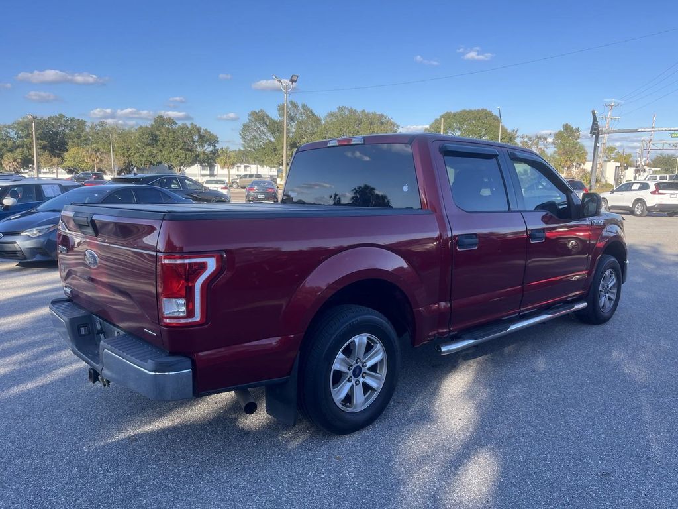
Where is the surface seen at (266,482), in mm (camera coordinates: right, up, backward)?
(-409, -1288, -2701)

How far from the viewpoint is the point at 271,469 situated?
2830 millimetres

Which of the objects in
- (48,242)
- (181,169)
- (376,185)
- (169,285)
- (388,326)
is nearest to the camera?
(169,285)

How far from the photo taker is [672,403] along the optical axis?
12.1ft

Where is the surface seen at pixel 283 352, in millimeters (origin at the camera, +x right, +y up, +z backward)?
(-322, -566, -2756)

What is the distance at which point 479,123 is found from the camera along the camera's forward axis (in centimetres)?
6100

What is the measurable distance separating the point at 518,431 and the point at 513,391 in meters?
0.67

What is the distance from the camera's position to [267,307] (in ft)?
8.64

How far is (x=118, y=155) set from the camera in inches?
2665

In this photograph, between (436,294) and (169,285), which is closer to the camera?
(169,285)

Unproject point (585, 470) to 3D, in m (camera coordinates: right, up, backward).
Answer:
(1.46, -1.28, -2.84)

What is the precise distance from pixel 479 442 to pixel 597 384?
1564 millimetres

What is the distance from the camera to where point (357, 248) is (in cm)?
305

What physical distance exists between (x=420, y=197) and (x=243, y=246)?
64.8 inches

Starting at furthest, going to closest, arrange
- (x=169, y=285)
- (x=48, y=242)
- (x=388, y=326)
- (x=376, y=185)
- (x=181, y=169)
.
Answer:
(x=181, y=169), (x=48, y=242), (x=376, y=185), (x=388, y=326), (x=169, y=285)

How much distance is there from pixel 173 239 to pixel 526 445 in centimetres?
252

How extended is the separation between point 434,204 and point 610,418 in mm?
2000

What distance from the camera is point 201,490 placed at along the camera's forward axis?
263 centimetres

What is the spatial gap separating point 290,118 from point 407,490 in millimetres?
70160

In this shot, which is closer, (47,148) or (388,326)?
(388,326)

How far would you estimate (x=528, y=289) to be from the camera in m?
4.38

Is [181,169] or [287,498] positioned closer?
[287,498]

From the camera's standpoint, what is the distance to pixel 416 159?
3684 millimetres
